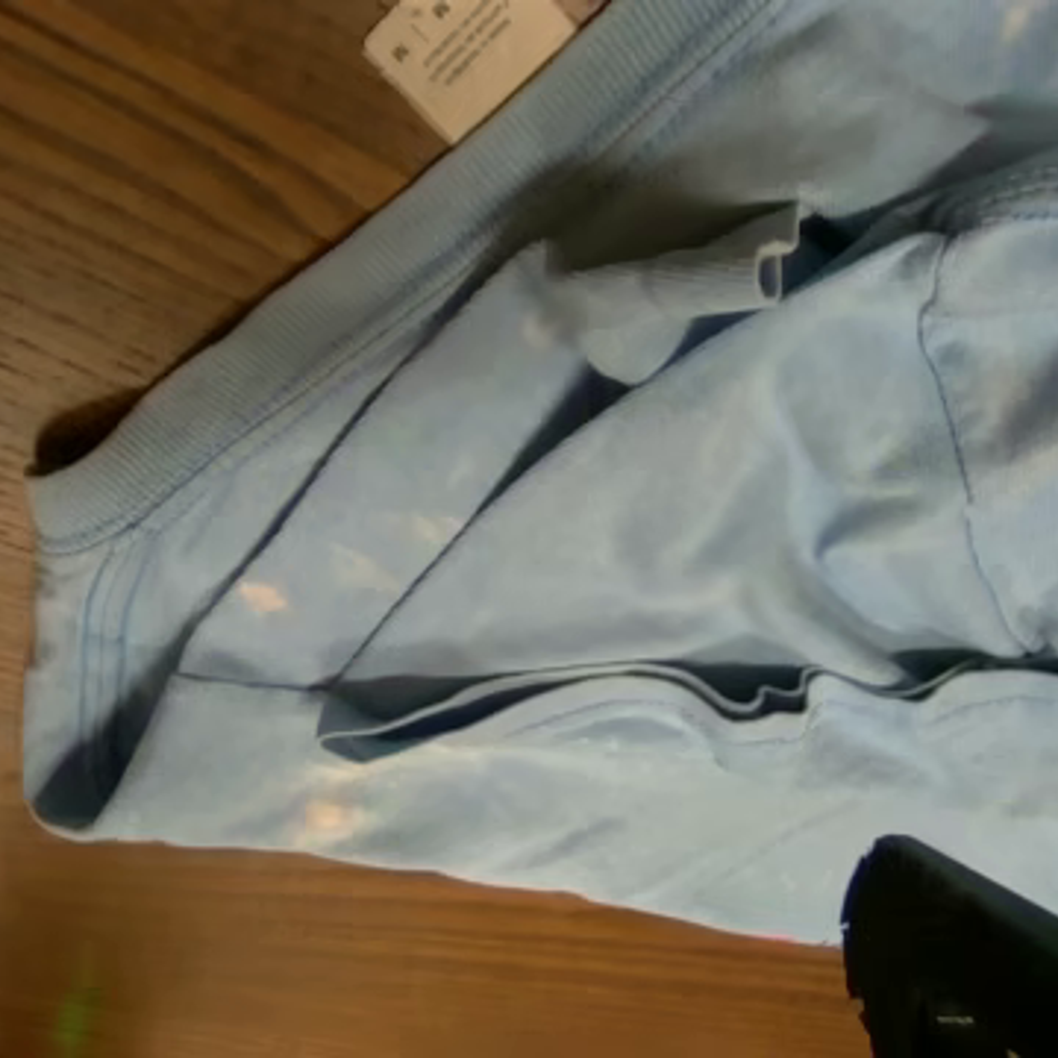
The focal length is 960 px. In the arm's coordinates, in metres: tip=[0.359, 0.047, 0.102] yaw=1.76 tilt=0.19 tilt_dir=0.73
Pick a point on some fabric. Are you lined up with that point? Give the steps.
Fabric: at (715, 527)
Spot straight below the gripper: (343, 374)
Gap right in the image ≈ 0.081 m
Gap up in the image ≈ -0.039 m
Image right, in the arm's axes = (cos(yaw), sin(yaw)) = (cos(1.76), sin(1.76)) = (-0.188, 0.982)
Image up, in the arm's axes = (-sin(yaw), cos(yaw)) = (-0.982, -0.188)
Move = gap right × image right + gap up × image up = 0.081 × (-0.188, 0.982) + (-0.039) × (-0.982, -0.188) = (0.023, 0.087) m
Target = tip + move = (0.359, 0.047) + (0.023, 0.087) = (0.382, 0.134) m
Distance to move = √(0.023² + 0.087²) = 0.090 m
Lined up (within 0.02 m)? 0.090 ≥ 0.02, so no
